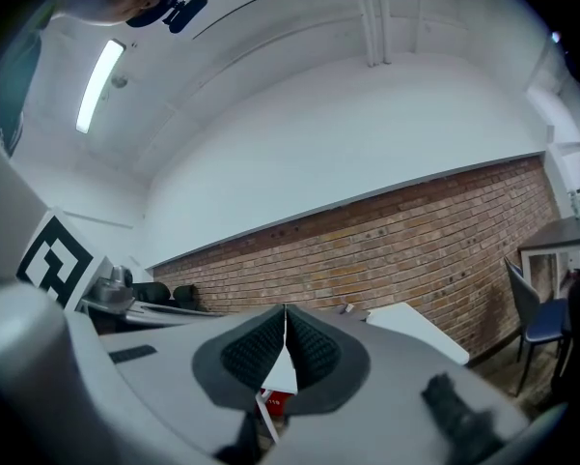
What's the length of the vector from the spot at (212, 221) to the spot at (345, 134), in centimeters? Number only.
127.7
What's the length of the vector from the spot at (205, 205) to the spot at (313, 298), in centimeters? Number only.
127.1
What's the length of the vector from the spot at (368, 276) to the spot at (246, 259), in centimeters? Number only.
91.1
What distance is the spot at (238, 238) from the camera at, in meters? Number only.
1.234
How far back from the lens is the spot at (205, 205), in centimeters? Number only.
129.4
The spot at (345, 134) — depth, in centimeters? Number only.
89.4
